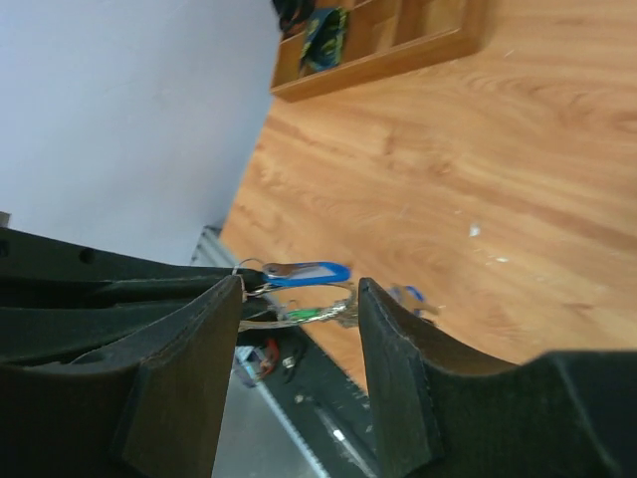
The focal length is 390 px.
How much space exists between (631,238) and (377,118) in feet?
1.06

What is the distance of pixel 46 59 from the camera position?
57.3cm

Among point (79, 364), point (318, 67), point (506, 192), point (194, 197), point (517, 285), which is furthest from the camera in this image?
point (194, 197)

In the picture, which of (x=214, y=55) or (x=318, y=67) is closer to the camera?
(x=318, y=67)

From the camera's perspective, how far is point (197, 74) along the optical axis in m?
0.70

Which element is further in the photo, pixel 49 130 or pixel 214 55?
pixel 214 55

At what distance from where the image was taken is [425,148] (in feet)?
1.51

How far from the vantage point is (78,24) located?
1.895ft

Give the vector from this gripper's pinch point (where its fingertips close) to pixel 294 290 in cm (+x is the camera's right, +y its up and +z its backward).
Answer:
(-2.6, -6.2, -43.9)

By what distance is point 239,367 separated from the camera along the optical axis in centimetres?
65.9

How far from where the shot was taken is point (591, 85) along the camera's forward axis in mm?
342

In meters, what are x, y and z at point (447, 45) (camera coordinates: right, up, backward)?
(0.147, 0.213, -0.428)

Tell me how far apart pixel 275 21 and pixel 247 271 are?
69.8 centimetres

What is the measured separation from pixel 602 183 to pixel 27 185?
2.529 feet

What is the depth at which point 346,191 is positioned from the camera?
54.6 centimetres

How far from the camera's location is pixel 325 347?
52.0 centimetres

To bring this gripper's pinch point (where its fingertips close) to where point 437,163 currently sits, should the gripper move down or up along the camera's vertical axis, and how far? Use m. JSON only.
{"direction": "up", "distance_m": 0.103}

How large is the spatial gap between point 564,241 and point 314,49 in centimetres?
42.1

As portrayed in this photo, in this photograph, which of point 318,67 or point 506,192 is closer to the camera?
point 506,192

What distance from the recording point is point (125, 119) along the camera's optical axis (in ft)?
2.18

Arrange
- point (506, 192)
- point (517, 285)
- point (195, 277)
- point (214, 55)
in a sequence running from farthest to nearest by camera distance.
point (214, 55) → point (506, 192) → point (517, 285) → point (195, 277)

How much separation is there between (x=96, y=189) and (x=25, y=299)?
0.59 metres

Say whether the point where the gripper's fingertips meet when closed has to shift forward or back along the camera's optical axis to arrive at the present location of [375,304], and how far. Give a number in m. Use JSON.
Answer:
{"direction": "back", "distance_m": 0.035}

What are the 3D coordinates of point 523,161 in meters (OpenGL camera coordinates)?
(0.202, 0.073, -0.374)

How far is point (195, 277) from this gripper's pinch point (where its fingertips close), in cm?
6.1

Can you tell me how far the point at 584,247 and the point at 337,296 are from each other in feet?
0.94

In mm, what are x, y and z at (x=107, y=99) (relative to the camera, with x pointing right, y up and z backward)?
(-345, 228, -638)
